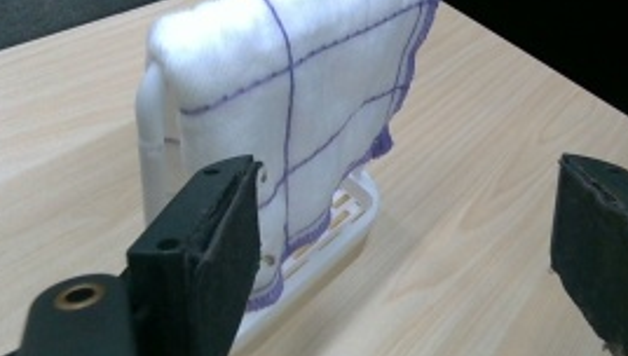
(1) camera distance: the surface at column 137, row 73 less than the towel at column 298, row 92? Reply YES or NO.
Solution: NO
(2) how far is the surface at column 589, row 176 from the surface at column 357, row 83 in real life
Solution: about 0.126m
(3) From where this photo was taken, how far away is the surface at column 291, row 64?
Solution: about 0.163m
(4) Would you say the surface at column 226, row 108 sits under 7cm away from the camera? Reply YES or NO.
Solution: NO
